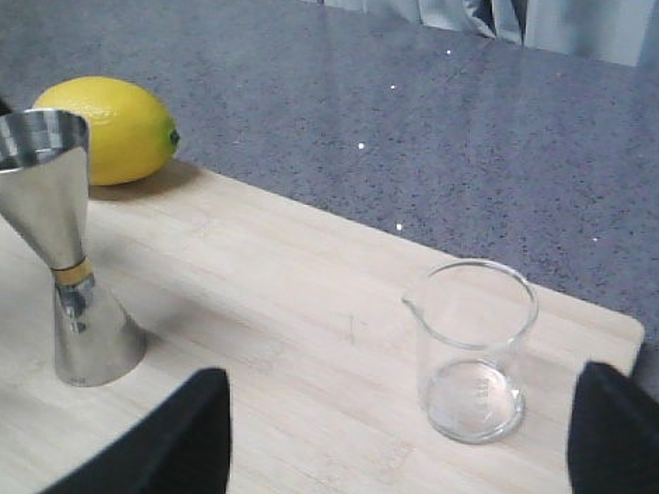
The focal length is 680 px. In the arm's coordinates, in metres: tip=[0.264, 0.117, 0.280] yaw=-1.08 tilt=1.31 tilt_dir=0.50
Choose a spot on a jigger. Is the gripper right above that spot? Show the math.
Jigger: at (27, 160)
Where the gripper would land: below the image
Error right in the image ≈ -0.147 m
Error up in the image ≈ 0.158 m
Image right, in the arm's axes = (cos(yaw), sin(yaw)) = (cos(-1.08), sin(-1.08)) = (0.471, -0.882)
Image up, in the arm's axes = (-sin(yaw), cos(yaw)) = (0.882, 0.471)
Move = error right × image right + error up × image up = -0.147 × (0.471, -0.882) + 0.158 × (0.882, 0.471) = (0.070, 0.204) m
Goal = tip + move = (0.264, 0.117) + (0.070, 0.204) = (0.334, 0.321) m
Length of the move = √(0.070² + 0.204²) = 0.216 m
Lined up (within 0.02 m)? 0.216 ≥ 0.02, so no
